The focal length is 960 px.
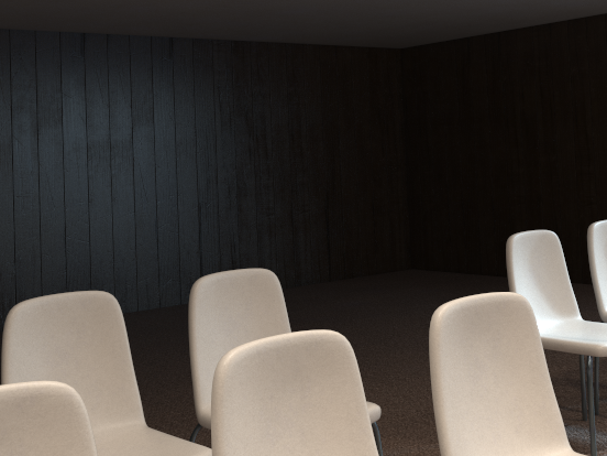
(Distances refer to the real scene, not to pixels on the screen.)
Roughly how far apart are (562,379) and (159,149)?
476 cm

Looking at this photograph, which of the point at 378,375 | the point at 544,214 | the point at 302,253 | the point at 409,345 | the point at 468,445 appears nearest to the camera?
the point at 468,445

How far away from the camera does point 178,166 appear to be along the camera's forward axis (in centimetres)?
906

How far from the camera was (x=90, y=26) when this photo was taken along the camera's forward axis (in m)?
8.11

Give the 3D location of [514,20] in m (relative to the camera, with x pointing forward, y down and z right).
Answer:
(8.61, -1.90, 1.94)

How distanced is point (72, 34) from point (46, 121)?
787 mm

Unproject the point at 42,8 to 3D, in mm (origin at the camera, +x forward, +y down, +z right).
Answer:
(7074, -1605, -1905)

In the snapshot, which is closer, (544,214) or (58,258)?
(58,258)

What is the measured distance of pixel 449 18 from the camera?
27.3ft

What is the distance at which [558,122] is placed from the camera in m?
8.93

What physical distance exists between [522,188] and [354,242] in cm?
194

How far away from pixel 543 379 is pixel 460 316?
323mm

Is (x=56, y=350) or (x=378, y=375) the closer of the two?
(x=56, y=350)

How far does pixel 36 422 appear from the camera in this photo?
1.85m

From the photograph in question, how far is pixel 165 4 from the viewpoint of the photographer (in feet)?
23.3

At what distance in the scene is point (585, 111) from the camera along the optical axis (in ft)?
28.4

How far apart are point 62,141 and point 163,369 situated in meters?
2.88

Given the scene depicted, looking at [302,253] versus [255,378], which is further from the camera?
[302,253]

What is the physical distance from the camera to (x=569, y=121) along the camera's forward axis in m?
8.82

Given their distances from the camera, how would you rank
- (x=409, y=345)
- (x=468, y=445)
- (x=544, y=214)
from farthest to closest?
(x=544, y=214) → (x=409, y=345) → (x=468, y=445)

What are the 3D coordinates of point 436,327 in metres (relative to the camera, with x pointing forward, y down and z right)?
(2.43, 0.24, 0.33)

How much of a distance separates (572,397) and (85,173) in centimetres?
500

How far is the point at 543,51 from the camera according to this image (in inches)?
354
